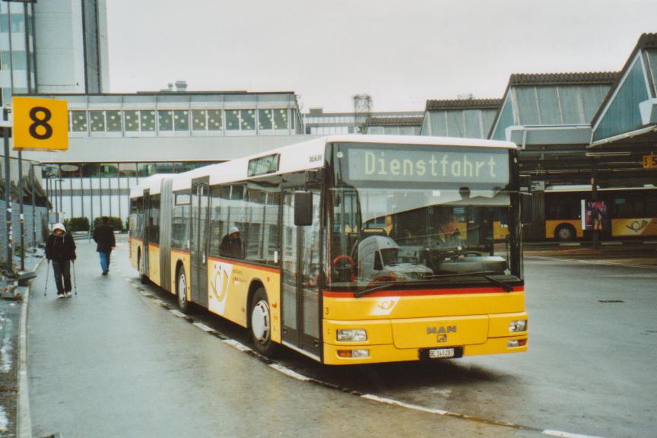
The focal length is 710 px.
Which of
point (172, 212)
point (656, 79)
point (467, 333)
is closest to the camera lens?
point (467, 333)

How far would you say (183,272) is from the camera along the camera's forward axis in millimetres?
14039

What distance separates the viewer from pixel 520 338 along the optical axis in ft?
25.7

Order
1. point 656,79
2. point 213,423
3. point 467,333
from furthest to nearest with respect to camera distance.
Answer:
1. point 656,79
2. point 467,333
3. point 213,423

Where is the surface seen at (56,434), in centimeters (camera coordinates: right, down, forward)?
(-228, 181, 598)

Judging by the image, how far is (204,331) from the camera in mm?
11633

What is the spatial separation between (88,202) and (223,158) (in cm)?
1249

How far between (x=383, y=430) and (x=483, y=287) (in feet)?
7.41

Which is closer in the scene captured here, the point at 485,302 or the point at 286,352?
the point at 485,302

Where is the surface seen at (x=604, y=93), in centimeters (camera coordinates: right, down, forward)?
(1105, -500, 2856)

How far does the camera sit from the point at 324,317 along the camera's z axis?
7.36m

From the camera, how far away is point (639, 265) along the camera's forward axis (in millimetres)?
24438

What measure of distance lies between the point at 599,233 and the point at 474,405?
34456 mm

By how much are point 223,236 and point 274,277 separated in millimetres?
2712

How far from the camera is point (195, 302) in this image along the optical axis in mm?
13109

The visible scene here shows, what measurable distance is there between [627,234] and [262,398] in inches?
1403

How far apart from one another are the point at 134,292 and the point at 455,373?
1127cm

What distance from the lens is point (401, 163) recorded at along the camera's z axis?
24.6 feet

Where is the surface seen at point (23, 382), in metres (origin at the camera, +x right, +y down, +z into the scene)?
(-3.35, 1.79, 7.84)

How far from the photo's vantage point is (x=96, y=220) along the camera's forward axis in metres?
35.9

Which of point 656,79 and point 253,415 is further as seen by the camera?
point 656,79

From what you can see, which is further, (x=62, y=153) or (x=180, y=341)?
(x=62, y=153)

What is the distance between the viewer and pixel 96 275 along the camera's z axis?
74.1 ft
